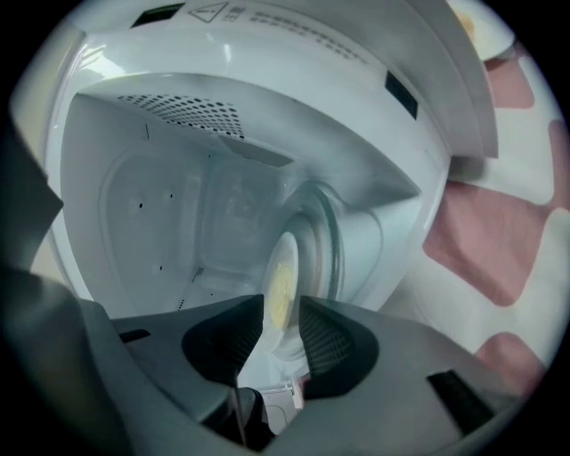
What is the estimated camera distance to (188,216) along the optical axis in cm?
22.2

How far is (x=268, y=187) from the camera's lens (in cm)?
27.6

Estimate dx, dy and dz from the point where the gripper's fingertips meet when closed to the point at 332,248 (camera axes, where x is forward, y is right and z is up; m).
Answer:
(0.001, 0.047, 0.037)

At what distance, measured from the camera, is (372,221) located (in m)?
0.077

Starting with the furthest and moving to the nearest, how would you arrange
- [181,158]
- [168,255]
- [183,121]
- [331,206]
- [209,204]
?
[209,204] → [168,255] → [181,158] → [331,206] → [183,121]

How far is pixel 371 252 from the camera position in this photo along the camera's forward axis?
76 mm

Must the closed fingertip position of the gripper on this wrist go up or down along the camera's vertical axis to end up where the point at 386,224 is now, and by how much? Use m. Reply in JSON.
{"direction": "up", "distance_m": 0.055}

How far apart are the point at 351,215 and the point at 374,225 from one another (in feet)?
0.074

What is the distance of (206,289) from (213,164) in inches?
10.66

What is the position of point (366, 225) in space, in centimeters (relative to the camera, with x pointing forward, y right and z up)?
(8.2, 5.5, 0.2)

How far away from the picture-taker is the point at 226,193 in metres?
0.262

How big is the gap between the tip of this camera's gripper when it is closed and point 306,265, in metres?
0.039

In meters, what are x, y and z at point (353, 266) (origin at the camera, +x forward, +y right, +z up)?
(0.088, 0.049, -0.027)

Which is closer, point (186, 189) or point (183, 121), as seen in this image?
point (183, 121)

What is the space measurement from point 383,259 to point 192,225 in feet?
0.986

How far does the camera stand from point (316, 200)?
148 mm

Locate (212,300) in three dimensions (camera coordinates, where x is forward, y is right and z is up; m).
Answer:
(0.256, -0.159, -0.159)

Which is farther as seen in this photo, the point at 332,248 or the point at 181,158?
the point at 181,158

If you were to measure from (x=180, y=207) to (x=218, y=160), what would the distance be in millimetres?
112

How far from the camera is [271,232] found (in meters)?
0.316

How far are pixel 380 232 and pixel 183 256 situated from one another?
1.030 ft

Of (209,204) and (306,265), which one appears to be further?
(209,204)

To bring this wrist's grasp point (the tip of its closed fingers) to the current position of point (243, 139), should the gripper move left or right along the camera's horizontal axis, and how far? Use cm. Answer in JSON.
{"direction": "left", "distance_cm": 2.3}

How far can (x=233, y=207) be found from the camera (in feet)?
0.908

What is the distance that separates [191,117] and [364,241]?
0.451ft

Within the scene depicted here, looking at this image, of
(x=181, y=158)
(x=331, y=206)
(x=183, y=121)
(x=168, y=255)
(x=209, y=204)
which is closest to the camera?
(x=183, y=121)

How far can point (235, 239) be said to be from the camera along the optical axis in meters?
0.304
